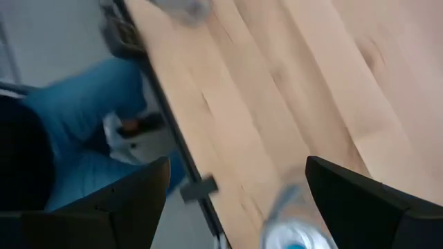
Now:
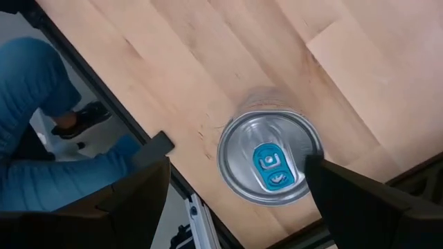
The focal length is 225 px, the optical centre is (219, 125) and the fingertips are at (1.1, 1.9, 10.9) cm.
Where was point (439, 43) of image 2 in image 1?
out of view
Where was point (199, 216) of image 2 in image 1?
out of view
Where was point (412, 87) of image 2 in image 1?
out of view
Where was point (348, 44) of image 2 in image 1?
[393, 153]
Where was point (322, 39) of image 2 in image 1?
[369, 142]
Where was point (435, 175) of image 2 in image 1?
out of view
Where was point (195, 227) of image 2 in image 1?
out of view
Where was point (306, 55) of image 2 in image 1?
[352, 151]
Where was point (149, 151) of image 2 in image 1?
[197, 189]
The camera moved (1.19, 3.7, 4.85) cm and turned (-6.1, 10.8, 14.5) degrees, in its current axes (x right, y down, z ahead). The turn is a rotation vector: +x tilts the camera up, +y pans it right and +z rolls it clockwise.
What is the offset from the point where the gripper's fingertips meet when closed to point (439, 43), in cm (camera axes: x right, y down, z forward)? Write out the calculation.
Match in image 1: out of view, so can't triangulate
Depth by eye ≈ 18.8 cm
Right of the camera ≈ 18.6 cm
Down from the camera ≈ -6.9 cm
Offset = (right, down, depth) − fingertips = (18.6, -6.9, 18.8) − (1.1, 1.9, 10.9) = (17.5, -8.8, 7.9) cm
Between the fingers? no
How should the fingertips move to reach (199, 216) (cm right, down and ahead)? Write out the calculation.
Match in image 1: out of view, so can't triangulate
Depth by eye ≈ 25.8 cm
Right of the camera = (x − centre x) × depth / focal length = (199 − 219) × 25.8 / 225 = -2.3 cm
Down from the camera = (y − centre y) × depth / focal length = (216 − 125) × 25.8 / 225 = 10.4 cm
Offset = (right, down, depth) − fingertips = (-2.3, 10.4, 25.8) − (1.1, 1.9, 10.9) = (-3.4, 8.5, 14.9) cm
Between the fingers? no
